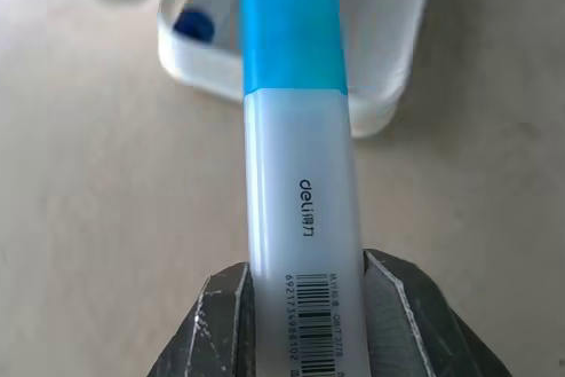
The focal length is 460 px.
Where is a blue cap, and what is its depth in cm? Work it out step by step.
Location: (291, 13)
Endpoints: (242, 35), (340, 34)
Size in the image = sqrt((340 - 242)^2 + (35 - 34)^2) = 98 px
Real size ≈ 2.4 cm
Depth = focal length * real size / size in the image = 460 * 2.4 / 98 = 11.3 cm
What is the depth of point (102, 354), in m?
0.115
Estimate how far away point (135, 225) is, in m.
0.127
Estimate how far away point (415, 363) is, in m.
0.065
